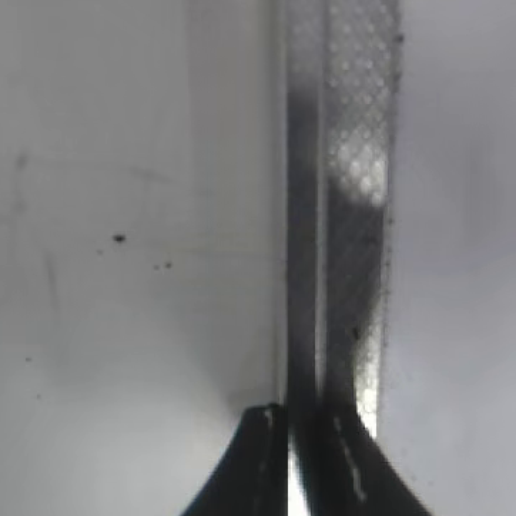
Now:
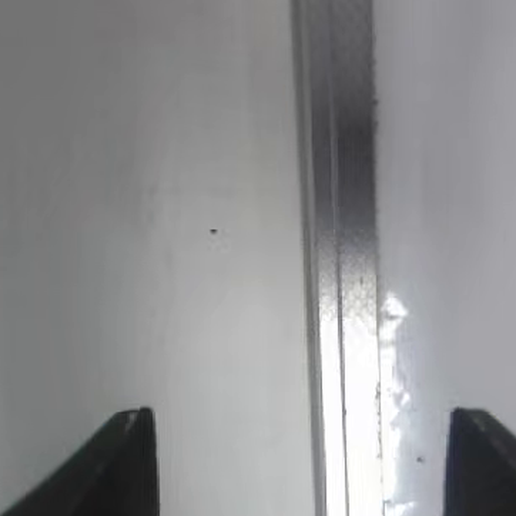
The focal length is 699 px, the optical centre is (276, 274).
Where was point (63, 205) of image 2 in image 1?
out of view
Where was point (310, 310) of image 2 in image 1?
[292, 356]
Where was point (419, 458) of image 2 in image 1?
out of view
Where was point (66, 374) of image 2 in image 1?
out of view
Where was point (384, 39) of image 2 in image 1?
out of view
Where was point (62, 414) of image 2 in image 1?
out of view
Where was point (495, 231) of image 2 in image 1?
out of view
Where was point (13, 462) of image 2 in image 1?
out of view
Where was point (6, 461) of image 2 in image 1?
out of view
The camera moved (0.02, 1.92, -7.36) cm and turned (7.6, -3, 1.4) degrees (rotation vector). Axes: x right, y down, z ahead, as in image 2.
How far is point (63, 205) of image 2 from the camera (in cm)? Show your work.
Same point in image 1: out of view, so can't triangulate
Depth by eye: about 17.9 cm
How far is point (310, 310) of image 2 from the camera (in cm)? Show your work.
Same point in image 1: (292, 356)
Lens distortion: small
Corrected for the turn = (292, 356) rotated by (-7.6, 3, -1.4) degrees = (333, 452)
Shift in y = 452 - 310 = 142 px
Pixels from centre = 452 - 274 = 178 px
Depth = (focal length * move down - pixels from centre * move ahead) / shift = (699 * 1.92 - 178 * (-7.36)) / 142 = (1342.08 - (-1310.08)) / 142 = 2652.16 / 142 = 18.7 cm
